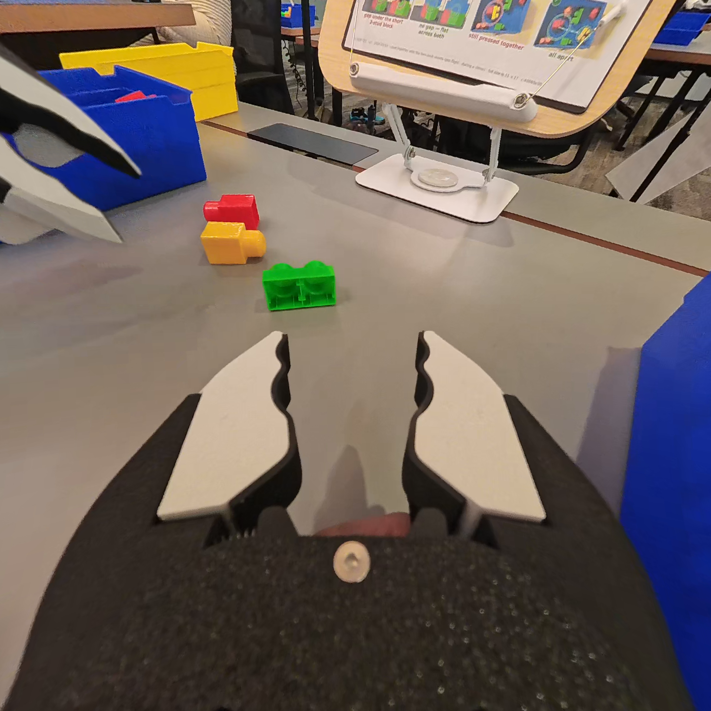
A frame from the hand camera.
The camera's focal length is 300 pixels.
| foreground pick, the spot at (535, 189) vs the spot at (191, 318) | The spot at (191, 318). |
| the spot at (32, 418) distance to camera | 205mm. |
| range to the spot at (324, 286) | 277mm. |
